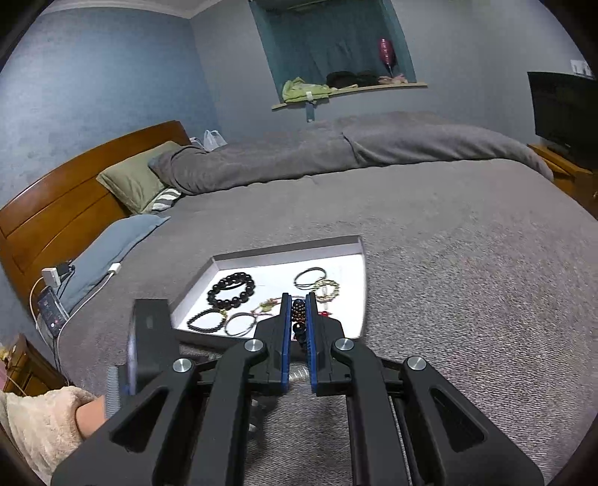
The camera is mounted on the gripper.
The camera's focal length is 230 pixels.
Operator: Find the distance between the surface at 200,98 and the surface at 464,171. Use a full sentence.
Robot: A straight line from the surface at 200,98 to the surface at 464,171 would be 2492 millimeters long.
Operator: Distance from camera to the surface at 241,271: does it exceed 800 millimeters? Yes or no?
Robot: No
Operator: Tell me the distance between the surface at 429,165 and the surface at 266,350. Use a full sentence.
Robot: Measured point to point, the surface at 429,165 and the surface at 266,350 are 763 millimeters apart.
Operator: What's the camera depth reading for the surface at 200,98? Use a full sentence.
Robot: From the viewpoint of this photo, the surface at 200,98 is 1956 millimeters away.
Operator: Estimate the distance that separates the surface at 249,380 and the surface at 241,271. Use a full sentence.
Robot: The actual distance between the surface at 249,380 and the surface at 241,271 is close to 370 millimeters.
Operator: From the camera, how far is the surface at 225,125? Use a full sentence.
Robot: The image puts the surface at 225,125 at a depth of 2302 millimeters.
